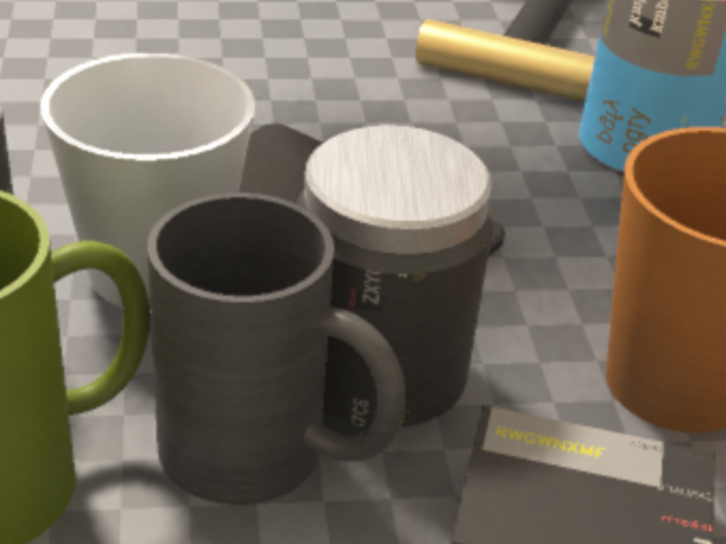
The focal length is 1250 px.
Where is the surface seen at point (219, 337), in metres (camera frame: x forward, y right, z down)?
(0.423, -0.049, 0.022)

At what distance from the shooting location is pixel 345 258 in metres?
0.46

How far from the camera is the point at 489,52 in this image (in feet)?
2.44

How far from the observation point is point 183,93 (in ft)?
1.89

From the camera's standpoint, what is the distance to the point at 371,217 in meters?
0.45

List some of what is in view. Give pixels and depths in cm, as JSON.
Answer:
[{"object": "cup", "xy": [144, 123], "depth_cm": 58.2}, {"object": "can", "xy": [669, 41], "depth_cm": 63.1}]

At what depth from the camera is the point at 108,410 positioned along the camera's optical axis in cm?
51.0

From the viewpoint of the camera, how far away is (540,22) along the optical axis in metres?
0.78

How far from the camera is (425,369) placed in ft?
1.61

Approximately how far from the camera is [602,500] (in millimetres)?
451
